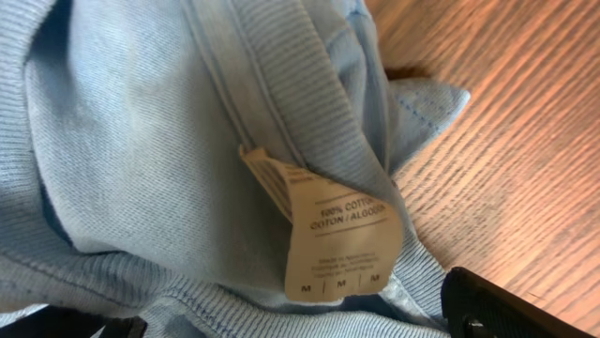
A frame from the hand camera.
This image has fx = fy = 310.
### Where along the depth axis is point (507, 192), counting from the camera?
11.8 cm

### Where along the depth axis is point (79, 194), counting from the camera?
8.3 cm

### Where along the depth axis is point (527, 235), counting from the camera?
12.6 cm

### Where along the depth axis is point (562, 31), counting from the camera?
9.5 cm

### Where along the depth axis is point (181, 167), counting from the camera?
8.6 cm

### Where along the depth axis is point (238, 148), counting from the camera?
9.3 cm

